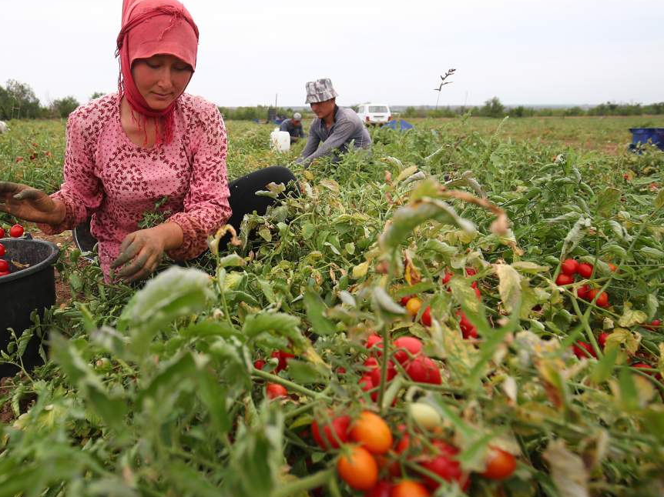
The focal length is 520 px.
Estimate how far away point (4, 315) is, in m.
1.332
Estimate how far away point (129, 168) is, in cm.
147.8
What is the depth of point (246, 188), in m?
1.748
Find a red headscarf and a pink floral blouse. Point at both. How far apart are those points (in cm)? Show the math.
Red headscarf: at (151, 39), depth ≈ 128.7 cm
Pink floral blouse: at (145, 175), depth ≈ 148.2 cm
Offset across the image ≈ 31.0 cm
Depth offset = 148.2 − 128.7 = 19.5 cm
Straight-line distance = √(offset across the image² + depth offset²) = √(31.0² + 19.5²) = 36.6 cm
